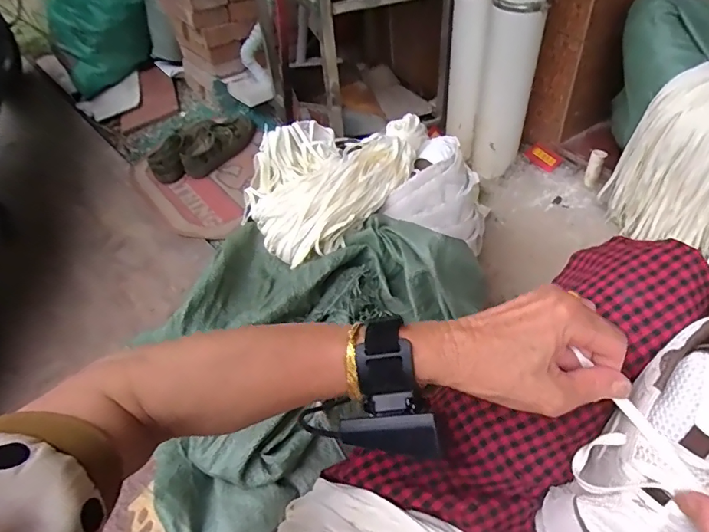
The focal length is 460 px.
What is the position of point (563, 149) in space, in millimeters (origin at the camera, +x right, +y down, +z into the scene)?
(498, -277, 1043)

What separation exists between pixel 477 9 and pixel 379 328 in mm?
903

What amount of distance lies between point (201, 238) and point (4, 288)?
0.374 m

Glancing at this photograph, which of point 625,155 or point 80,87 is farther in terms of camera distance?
point 80,87

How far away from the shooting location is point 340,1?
100.3cm

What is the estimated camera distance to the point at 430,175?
2.405 ft

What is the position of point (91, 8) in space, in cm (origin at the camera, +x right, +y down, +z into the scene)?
(-77.0, -76.3, 144.1)

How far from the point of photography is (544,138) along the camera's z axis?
1.080 metres

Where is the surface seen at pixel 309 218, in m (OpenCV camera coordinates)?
(-0.067, -0.074, 0.718)

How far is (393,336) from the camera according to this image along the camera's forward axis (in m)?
0.291

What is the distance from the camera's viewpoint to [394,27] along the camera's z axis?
1.376 metres

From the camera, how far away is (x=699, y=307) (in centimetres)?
32.4

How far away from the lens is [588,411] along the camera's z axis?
324mm

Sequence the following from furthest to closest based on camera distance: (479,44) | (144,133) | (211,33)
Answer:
(144,133)
(211,33)
(479,44)

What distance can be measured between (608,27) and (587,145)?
0.246 m

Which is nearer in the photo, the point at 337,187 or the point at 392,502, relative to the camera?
the point at 392,502

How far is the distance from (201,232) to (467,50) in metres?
0.750

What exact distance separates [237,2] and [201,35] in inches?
5.50

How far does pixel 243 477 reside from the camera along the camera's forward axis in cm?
62.6

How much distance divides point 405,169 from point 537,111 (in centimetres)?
46.0

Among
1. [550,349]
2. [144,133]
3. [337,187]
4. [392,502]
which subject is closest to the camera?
[550,349]

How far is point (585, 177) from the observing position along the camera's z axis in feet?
3.222

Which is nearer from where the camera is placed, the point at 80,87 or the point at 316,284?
the point at 316,284
